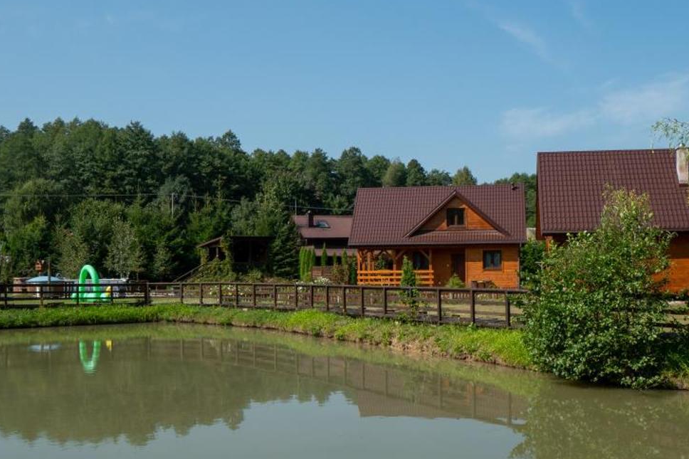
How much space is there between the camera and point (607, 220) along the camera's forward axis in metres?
14.5

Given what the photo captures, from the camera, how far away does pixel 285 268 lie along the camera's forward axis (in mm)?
41877

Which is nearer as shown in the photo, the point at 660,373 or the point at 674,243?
the point at 660,373

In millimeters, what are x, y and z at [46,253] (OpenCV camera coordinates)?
(-15241, 1298, 43422)

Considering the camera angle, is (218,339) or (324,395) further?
(218,339)

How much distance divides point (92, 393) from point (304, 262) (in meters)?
25.3

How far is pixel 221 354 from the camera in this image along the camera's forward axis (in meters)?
20.6

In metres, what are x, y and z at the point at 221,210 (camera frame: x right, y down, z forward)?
(-6.65, -0.96, 45.77)

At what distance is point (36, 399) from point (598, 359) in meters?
9.53

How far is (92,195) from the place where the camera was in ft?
210

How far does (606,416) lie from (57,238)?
3582 centimetres

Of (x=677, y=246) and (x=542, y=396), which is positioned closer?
(x=542, y=396)

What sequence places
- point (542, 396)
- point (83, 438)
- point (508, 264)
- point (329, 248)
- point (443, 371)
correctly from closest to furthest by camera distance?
point (83, 438)
point (542, 396)
point (443, 371)
point (508, 264)
point (329, 248)

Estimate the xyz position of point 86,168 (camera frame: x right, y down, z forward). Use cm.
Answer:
(-1999, -468, 6595)

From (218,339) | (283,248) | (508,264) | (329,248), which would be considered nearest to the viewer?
(218,339)

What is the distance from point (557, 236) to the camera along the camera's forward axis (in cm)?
2649

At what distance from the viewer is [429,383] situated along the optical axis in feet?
50.6

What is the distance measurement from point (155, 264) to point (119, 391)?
26240mm

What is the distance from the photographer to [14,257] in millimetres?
42605

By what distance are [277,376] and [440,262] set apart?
17051 mm

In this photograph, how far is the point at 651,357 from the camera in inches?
537

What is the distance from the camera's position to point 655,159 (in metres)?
28.2

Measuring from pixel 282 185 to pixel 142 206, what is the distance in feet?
35.4
